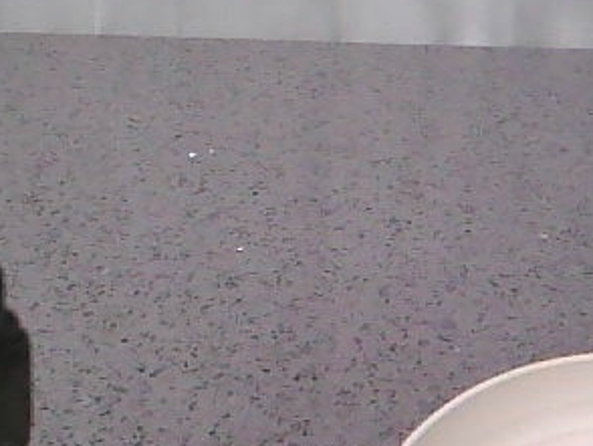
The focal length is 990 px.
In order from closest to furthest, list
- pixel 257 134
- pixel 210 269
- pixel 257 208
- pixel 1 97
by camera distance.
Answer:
pixel 210 269 → pixel 257 208 → pixel 257 134 → pixel 1 97

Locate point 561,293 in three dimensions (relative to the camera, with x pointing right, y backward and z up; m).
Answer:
(0.125, -0.465, -0.033)

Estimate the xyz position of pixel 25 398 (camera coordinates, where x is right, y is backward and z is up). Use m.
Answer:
(-0.028, -0.107, -0.018)

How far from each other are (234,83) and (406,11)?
0.483ft

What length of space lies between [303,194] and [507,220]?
0.111 metres

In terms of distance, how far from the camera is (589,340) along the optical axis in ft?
1.435

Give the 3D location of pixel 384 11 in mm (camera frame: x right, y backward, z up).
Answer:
(65, -722, 157)

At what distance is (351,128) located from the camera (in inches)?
24.09

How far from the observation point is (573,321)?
44.8 centimetres

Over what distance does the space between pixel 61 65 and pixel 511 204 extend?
0.339 m

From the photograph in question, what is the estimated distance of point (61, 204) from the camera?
53.8 centimetres

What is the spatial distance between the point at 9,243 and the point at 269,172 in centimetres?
14.5

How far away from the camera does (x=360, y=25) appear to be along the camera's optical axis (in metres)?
0.729

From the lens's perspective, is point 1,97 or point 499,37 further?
point 499,37

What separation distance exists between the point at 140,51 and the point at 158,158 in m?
0.167

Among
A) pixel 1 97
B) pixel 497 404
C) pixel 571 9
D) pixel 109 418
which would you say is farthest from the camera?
pixel 571 9

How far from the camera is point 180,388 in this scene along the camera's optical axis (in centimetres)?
41.6

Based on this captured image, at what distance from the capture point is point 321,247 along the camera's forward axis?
1.640 ft

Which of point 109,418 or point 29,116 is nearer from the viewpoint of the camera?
point 109,418

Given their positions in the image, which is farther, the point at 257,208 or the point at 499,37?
the point at 499,37

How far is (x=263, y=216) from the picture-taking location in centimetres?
52.4

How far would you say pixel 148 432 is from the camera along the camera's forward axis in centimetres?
39.6

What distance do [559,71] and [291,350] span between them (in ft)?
1.160
